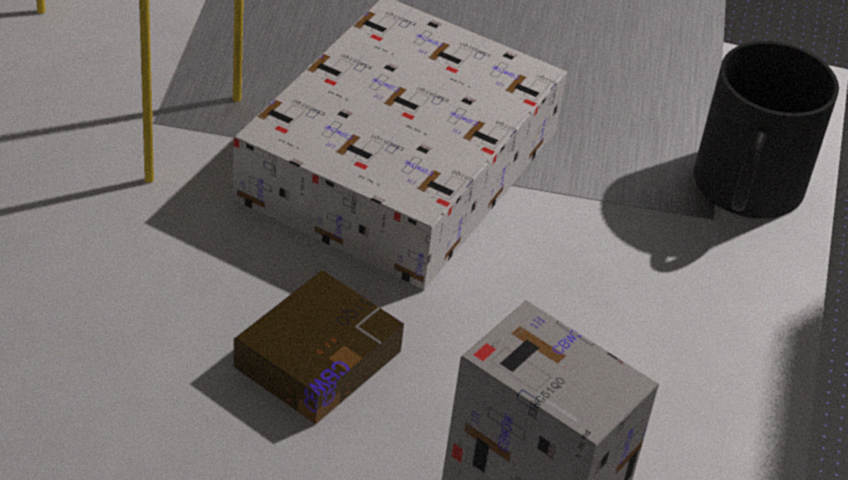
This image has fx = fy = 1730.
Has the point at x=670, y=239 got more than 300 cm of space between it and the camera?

No

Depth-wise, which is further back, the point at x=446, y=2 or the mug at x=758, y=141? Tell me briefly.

I'd go with the point at x=446, y=2.

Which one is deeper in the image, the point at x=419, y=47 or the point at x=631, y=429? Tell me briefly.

The point at x=419, y=47, I'd say.

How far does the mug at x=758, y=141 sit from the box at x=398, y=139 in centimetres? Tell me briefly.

Around 26 cm, point to point.

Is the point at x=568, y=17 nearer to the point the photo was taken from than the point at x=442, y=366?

No

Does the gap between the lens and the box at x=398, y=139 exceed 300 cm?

No

